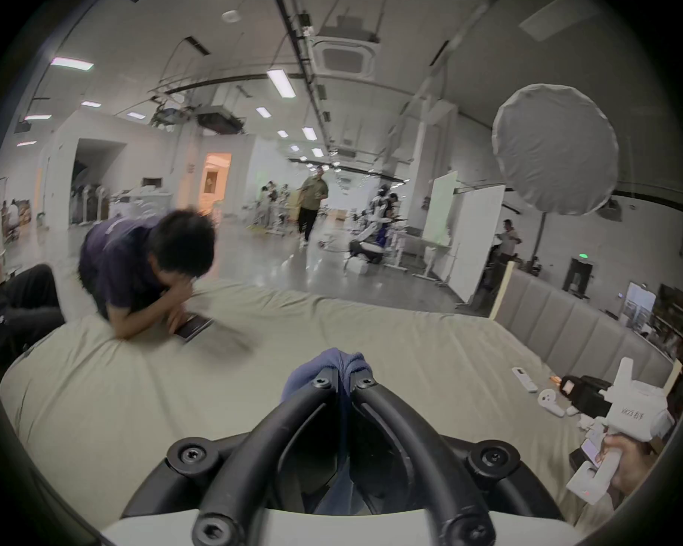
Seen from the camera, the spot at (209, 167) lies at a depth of 577.9 cm.
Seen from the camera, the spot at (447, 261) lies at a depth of 360.0 cm.
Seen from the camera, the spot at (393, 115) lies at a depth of 542.7 cm.
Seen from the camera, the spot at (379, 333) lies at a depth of 73.5 cm.
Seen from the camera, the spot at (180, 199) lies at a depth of 533.3 cm.
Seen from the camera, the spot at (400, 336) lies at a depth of 73.3 cm.
